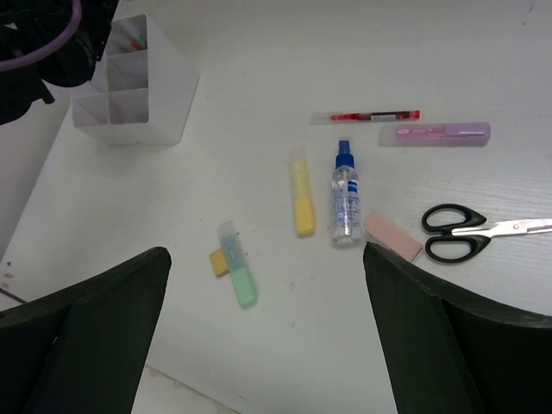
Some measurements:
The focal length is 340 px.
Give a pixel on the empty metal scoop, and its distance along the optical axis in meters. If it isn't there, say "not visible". not visible
